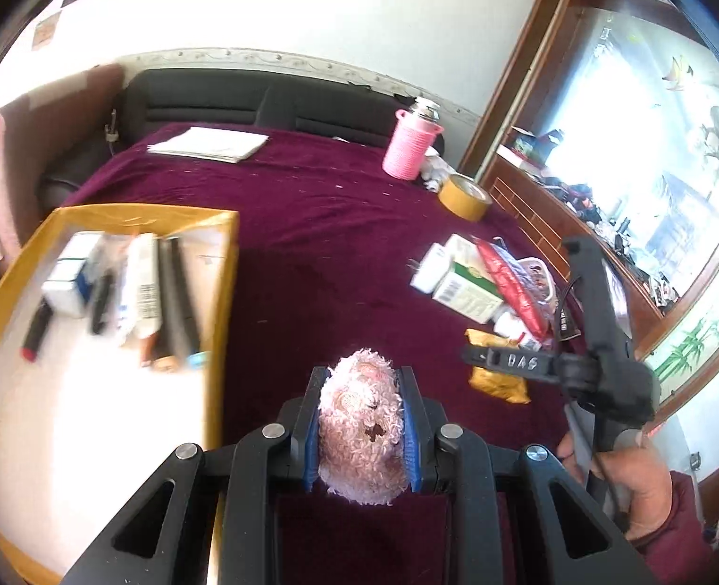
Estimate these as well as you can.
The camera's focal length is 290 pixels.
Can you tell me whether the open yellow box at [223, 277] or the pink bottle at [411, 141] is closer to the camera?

Between the pink bottle at [411, 141] and the open yellow box at [223, 277], the nearer to the camera turns out to be the open yellow box.

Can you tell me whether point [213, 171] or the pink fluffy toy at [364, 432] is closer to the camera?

Between the pink fluffy toy at [364, 432] and point [213, 171], the nearer to the camera turns out to be the pink fluffy toy at [364, 432].

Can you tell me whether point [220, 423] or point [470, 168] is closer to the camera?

Between point [470, 168] and point [220, 423], the nearer to the camera turns out to be point [220, 423].

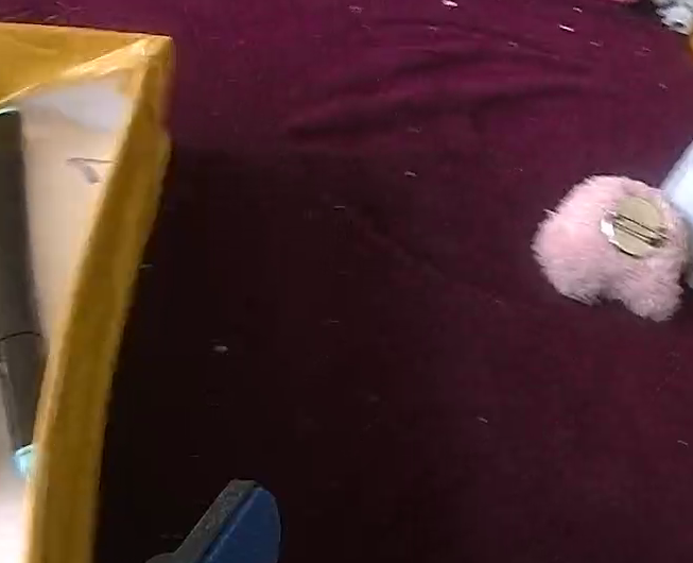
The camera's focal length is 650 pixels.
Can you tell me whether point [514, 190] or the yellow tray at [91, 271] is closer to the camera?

Between the yellow tray at [91, 271] and point [514, 190], the nearer to the camera turns out to be the yellow tray at [91, 271].

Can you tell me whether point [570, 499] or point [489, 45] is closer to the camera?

Between point [489, 45] and point [570, 499], the nearer to the camera turns out to be point [570, 499].

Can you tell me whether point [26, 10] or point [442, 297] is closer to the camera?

Between point [442, 297] and point [26, 10], the nearer to the camera turns out to be point [442, 297].

